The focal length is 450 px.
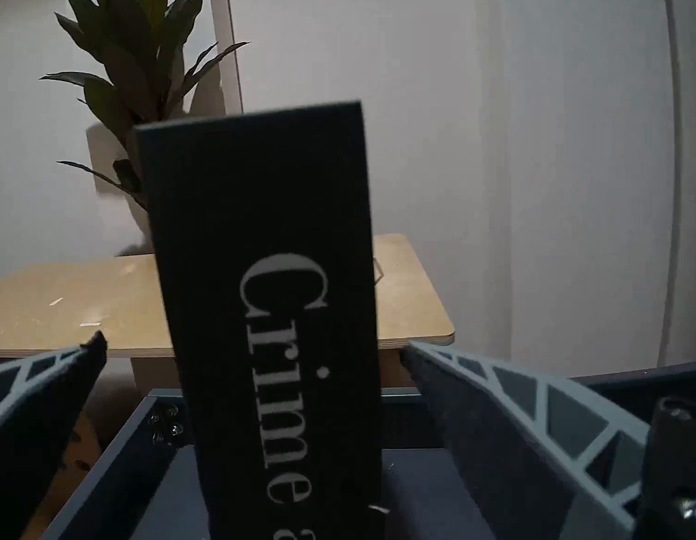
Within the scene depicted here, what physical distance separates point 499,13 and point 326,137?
4.470ft

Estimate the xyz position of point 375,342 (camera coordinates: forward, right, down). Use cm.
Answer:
(9.0, 0.6, 1.4)

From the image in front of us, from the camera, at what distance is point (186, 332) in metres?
0.08

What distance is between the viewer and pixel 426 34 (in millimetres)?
1352

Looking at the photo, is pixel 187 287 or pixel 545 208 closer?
pixel 187 287

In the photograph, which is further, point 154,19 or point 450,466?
point 154,19

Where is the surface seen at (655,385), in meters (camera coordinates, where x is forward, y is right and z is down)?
(0.356, 0.241, 0.092)

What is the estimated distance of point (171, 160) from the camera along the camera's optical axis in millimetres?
72

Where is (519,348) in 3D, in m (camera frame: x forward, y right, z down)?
(1.470, 0.533, 0.244)

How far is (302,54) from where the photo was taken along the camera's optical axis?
1.39 m

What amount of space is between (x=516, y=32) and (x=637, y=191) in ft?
1.87

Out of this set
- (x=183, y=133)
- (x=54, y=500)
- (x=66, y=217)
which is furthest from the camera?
(x=66, y=217)

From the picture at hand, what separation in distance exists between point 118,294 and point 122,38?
0.63m

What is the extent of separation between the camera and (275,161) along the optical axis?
0.247ft

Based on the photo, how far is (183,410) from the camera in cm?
37.5

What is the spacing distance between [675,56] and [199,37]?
4.934 feet

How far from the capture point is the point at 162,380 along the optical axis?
1.52 metres

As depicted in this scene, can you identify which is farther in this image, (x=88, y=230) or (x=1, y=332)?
(x=88, y=230)

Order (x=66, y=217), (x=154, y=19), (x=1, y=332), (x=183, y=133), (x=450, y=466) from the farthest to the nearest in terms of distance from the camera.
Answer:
(x=66, y=217) → (x=154, y=19) → (x=1, y=332) → (x=450, y=466) → (x=183, y=133)

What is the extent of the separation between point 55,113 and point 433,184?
139.1 cm

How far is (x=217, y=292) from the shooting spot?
3.19 inches

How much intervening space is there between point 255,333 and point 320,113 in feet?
0.14

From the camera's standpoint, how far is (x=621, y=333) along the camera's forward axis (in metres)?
1.44
